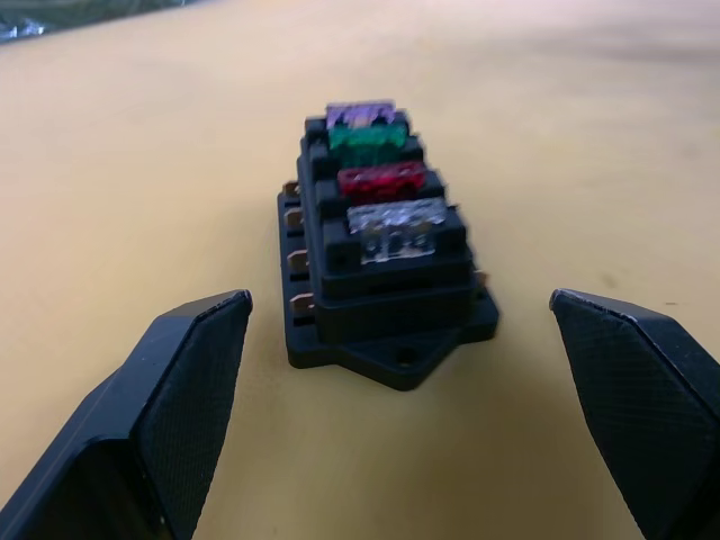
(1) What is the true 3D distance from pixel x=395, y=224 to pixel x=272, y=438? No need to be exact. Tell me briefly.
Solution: Estimated: 5 cm.
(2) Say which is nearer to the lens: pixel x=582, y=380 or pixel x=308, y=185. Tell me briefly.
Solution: Going with pixel x=582, y=380.
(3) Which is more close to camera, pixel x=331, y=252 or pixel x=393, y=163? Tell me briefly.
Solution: Going with pixel x=331, y=252.
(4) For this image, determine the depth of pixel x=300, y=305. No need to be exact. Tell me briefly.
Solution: Somewhere near 12 cm.
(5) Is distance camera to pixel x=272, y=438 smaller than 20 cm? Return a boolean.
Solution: True
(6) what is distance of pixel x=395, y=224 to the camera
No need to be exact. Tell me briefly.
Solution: About 10 cm from the camera.
